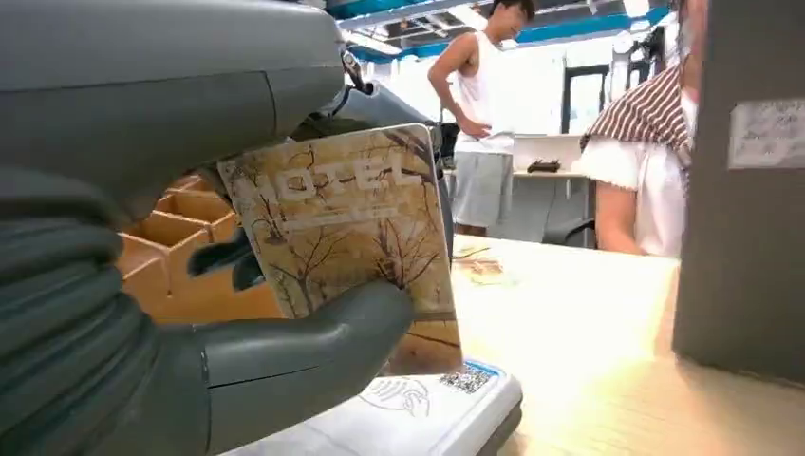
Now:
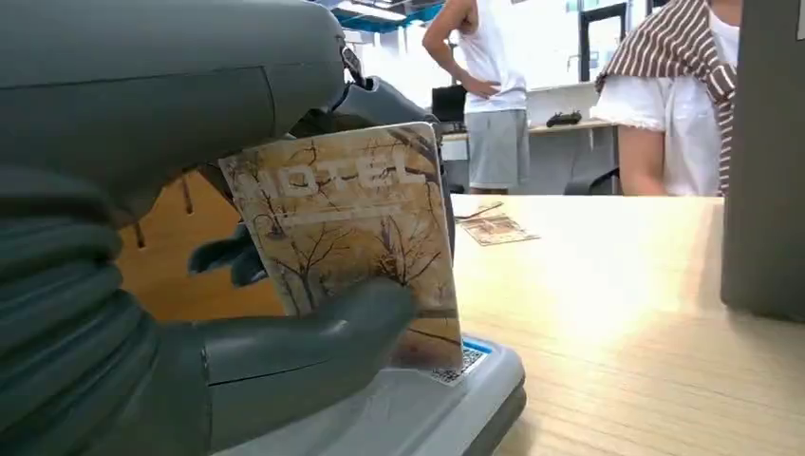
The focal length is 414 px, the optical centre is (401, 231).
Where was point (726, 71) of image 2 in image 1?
[689, 147]
